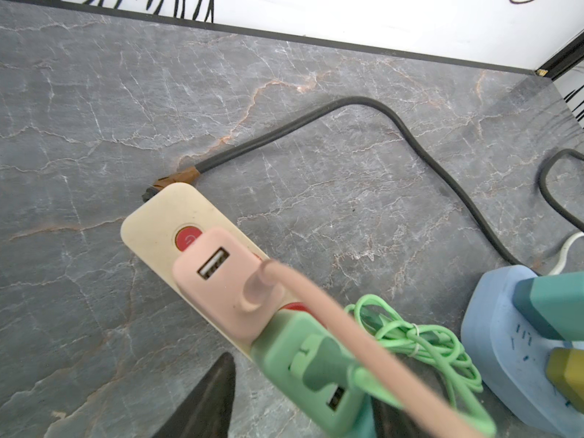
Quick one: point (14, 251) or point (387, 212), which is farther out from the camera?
Point (387, 212) sits farther back.
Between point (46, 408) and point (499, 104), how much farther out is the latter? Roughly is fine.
22 cm behind.
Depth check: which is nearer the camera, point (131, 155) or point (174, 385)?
The nearer one is point (174, 385).
